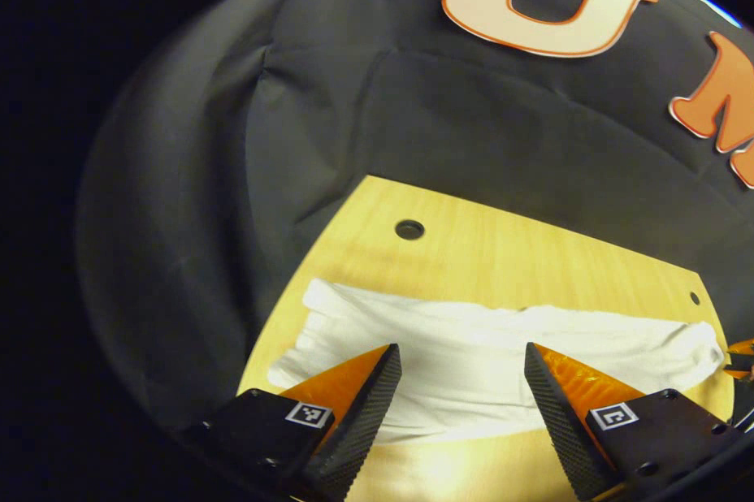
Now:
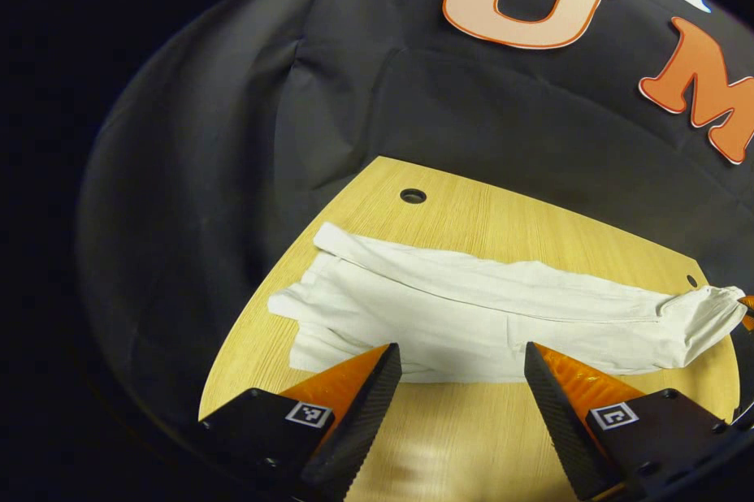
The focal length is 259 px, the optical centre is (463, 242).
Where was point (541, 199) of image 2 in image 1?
[548, 221]
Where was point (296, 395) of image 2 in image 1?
on the gripper
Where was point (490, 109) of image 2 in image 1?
[496, 125]
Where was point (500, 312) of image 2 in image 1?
[512, 369]
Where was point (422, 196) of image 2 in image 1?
[419, 229]
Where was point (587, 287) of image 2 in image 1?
[596, 326]
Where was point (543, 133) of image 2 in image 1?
[556, 154]
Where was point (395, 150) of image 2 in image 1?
[386, 169]
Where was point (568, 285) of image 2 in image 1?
[578, 327]
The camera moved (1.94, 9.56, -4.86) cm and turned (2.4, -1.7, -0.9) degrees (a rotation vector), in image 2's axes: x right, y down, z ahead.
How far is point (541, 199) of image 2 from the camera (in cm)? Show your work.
Match in image 1: (548, 221)
Lens distortion: too large to triangulate
Estimated depth ≈ 62.0 cm
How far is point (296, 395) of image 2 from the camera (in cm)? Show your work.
Match in image 1: it moves with the camera, so can't triangulate
Estimated depth ≈ 7.0 cm
